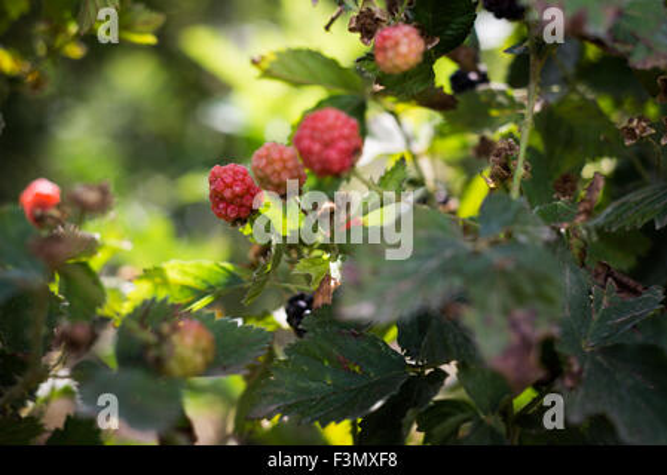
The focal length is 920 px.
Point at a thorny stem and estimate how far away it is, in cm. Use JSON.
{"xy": [529, 110], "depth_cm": 27.1}
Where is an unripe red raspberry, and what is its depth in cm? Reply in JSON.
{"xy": [329, 141], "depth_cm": 24.3}
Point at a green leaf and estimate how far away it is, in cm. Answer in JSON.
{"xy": [332, 376], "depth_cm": 26.9}
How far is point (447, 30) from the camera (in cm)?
27.5
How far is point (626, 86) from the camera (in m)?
0.347
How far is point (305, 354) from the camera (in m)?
0.273
